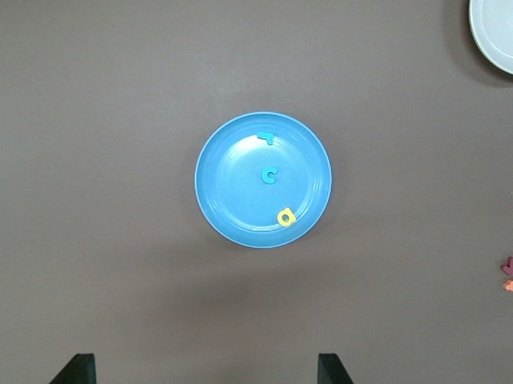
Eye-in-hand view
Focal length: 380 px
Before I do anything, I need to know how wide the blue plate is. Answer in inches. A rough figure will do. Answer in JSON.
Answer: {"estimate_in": 8}
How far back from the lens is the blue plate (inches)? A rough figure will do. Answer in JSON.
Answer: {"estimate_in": 22}
